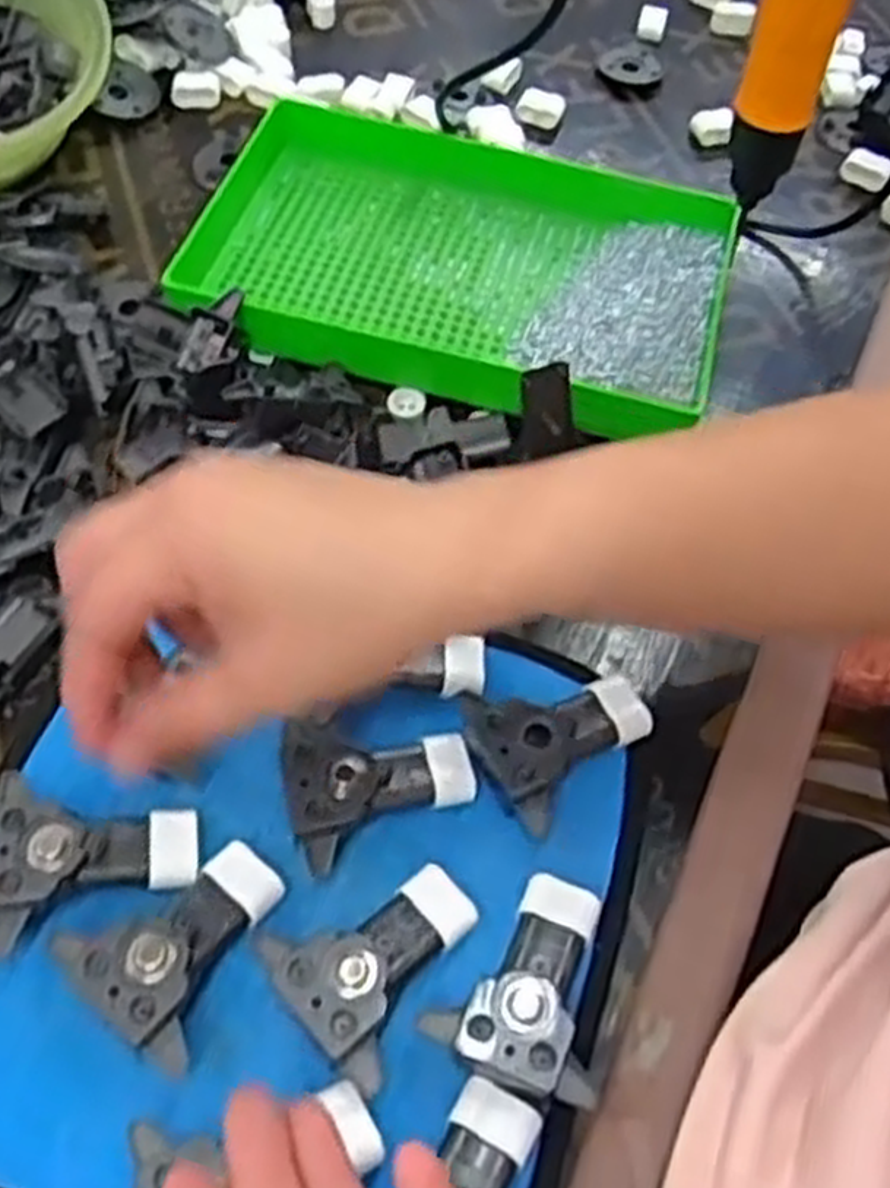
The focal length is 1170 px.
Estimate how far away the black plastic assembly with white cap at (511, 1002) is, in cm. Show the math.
Endpoints: (542, 873), (542, 1109)
Actual size ≈ 7.5 cm
Size in pixels = 1109 - 873 = 236 px
Depth = focal length × actual size / size in pixels = 1170 × 7.5 / 236 = 37.2 cm
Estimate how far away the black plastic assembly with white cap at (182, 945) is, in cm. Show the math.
Endpoints: (241, 842), (124, 1042)
Actual size ≈ 7.4 cm
Size in pixels = √((241 - 124)² + (1042 - 842)²) = 232 px
Depth = focal length × actual size / size in pixels = 1170 × 7.4 / 232 = 37.3 cm
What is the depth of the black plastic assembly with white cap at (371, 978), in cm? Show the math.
Endpoints: (300, 1027), (467, 895)
Actual size ≈ 6.8 cm
Size in pixels = √((467 - 300)² + (1027 - 895)²) = 213 px
Depth = focal length × actual size / size in pixels = 1170 × 6.8 / 213 = 37.4 cm
